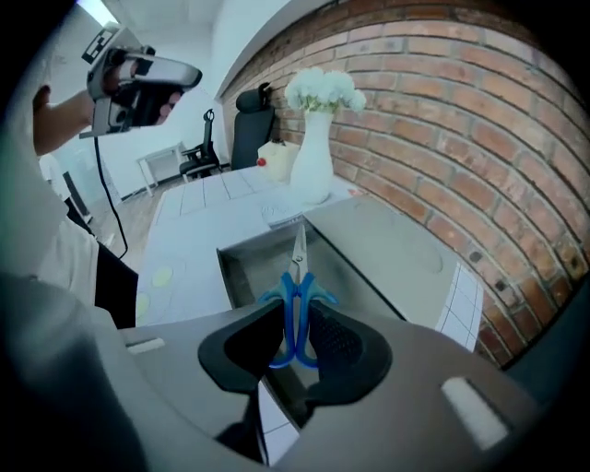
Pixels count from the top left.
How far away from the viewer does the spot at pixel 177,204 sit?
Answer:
Approximately 0.328m.
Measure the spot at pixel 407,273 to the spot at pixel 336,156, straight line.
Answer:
Approximately 0.443m.
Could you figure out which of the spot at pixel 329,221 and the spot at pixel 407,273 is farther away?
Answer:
The spot at pixel 329,221.
